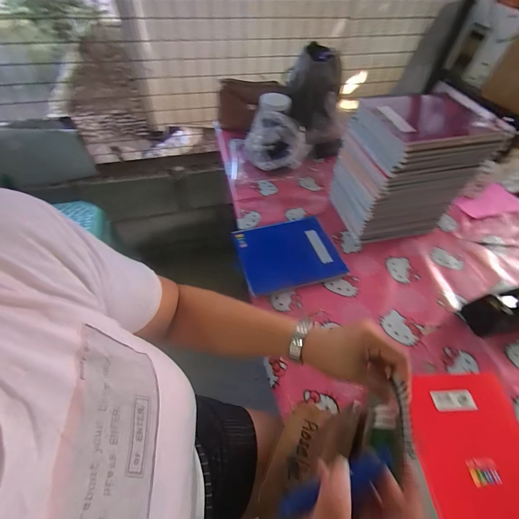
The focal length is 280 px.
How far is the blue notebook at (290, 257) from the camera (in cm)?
73.9
